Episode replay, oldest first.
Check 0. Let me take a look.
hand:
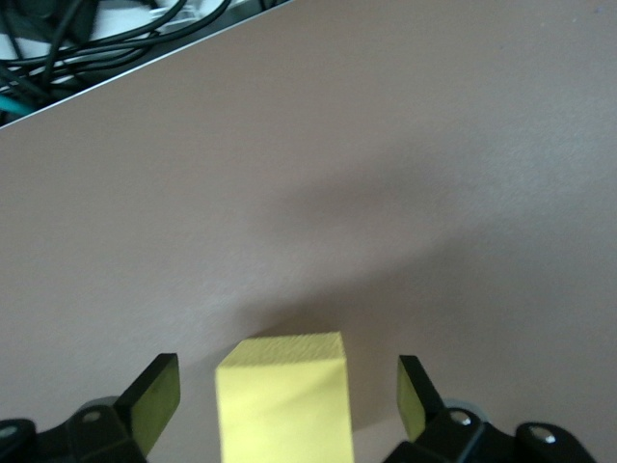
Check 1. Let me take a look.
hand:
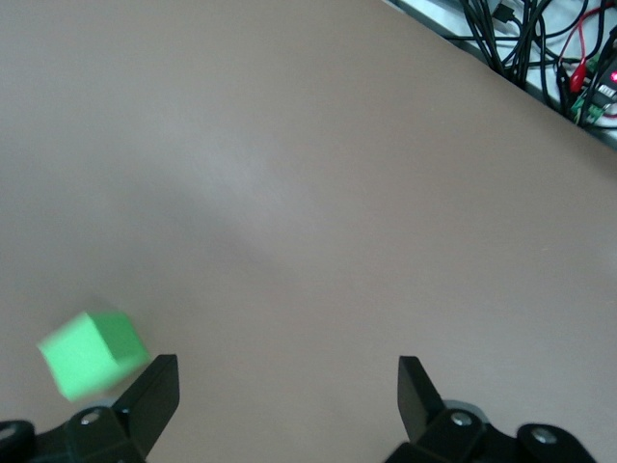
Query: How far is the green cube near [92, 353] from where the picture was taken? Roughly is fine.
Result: I'd say 15 inches.
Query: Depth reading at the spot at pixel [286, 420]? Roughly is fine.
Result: About 16 inches.
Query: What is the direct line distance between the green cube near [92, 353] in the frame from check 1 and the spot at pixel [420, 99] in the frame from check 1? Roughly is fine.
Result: It's about 18 inches.
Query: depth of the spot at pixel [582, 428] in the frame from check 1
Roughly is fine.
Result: Depth: 15 inches.
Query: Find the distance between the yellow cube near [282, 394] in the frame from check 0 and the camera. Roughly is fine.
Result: Somewhere near 7 inches.
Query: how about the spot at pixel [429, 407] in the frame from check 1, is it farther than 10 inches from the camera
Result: Nope.
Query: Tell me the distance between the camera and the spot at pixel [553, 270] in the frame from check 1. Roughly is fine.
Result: Around 16 inches.
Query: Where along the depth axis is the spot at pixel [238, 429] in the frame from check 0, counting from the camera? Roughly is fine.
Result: About 7 inches.
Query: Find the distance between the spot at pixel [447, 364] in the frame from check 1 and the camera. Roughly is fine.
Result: Maybe 15 inches.
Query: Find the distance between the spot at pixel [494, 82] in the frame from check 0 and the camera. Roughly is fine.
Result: About 9 inches from the camera.
